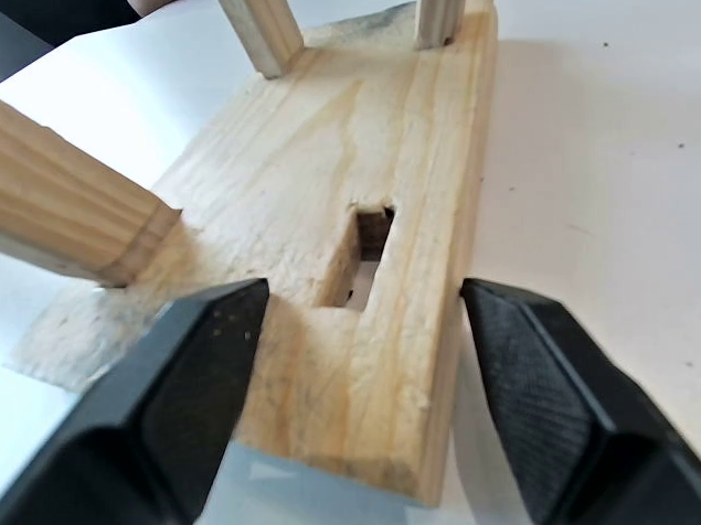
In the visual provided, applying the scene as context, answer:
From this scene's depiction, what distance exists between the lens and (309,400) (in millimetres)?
80

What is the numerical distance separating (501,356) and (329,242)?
0.06 meters

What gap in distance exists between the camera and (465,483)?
0.08 m

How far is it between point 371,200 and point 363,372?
5.7 cm

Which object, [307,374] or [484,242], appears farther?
[484,242]

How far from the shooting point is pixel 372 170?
0.12m

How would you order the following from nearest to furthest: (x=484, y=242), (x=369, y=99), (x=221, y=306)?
(x=221, y=306), (x=484, y=242), (x=369, y=99)

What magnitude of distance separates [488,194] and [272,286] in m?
0.09

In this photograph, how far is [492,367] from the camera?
2.97 inches

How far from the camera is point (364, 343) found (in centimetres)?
8.3

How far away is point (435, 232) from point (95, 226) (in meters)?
0.11

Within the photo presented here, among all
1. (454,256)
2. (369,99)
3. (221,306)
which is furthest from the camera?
(369,99)

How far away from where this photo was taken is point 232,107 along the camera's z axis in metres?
0.19

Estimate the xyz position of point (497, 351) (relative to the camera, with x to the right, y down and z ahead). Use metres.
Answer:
(0.033, 0.020, 0.074)

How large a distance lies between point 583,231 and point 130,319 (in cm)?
15.6

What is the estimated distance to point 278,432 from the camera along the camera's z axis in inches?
3.08

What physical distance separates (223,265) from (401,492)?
0.287 ft

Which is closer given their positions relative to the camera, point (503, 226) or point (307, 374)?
point (307, 374)

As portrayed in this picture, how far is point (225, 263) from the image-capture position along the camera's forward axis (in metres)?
0.12

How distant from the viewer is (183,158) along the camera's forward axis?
0.17 m

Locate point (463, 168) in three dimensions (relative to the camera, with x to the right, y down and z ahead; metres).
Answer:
(0.037, -0.031, 0.112)

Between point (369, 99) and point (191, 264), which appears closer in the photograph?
point (191, 264)

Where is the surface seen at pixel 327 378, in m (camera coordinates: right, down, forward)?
(-0.006, 0.029, 0.082)
